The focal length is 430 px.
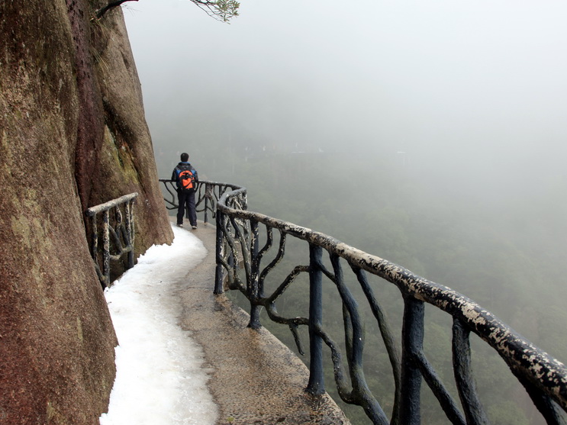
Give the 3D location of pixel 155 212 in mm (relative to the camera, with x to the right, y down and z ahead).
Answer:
(-2623, 2, 8515)

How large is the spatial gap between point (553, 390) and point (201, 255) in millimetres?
7376

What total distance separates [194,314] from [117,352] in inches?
53.5

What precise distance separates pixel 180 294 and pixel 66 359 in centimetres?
319

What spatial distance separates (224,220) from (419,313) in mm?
3600

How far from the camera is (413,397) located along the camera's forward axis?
1.87 meters

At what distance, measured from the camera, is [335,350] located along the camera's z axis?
294 centimetres

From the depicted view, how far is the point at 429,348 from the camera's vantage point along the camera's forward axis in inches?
1889

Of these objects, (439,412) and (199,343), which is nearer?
(199,343)

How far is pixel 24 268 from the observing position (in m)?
1.97

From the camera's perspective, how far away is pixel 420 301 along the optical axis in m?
1.80

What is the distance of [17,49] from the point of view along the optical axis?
90.5 inches

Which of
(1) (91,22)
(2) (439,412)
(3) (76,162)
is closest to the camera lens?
(3) (76,162)

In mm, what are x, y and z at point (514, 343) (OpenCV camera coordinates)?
(670, 384, 1302)

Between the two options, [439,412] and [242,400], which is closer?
[242,400]

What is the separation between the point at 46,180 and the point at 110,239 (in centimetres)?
392

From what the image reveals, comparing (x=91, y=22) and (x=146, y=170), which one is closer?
(x=91, y=22)

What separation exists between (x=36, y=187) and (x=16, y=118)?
38 cm

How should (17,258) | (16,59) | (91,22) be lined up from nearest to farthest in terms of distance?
(17,258) → (16,59) → (91,22)

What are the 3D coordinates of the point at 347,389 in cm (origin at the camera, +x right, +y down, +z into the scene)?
(37, 105, 256)

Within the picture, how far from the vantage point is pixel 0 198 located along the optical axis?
189cm

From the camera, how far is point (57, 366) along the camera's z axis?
207cm

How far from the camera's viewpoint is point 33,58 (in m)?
2.51
